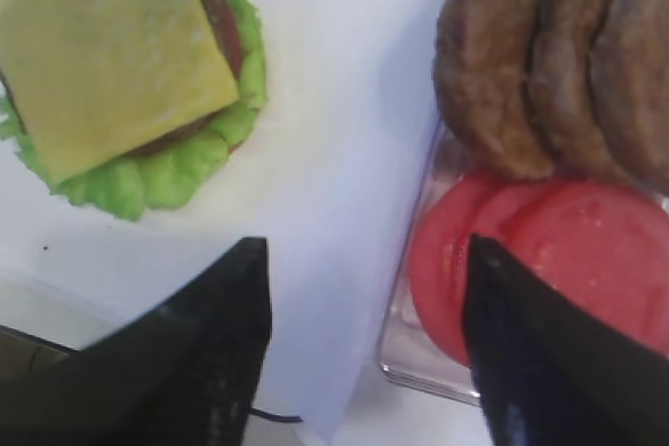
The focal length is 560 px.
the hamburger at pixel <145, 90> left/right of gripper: Left.
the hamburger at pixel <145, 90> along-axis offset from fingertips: 0.10 metres.
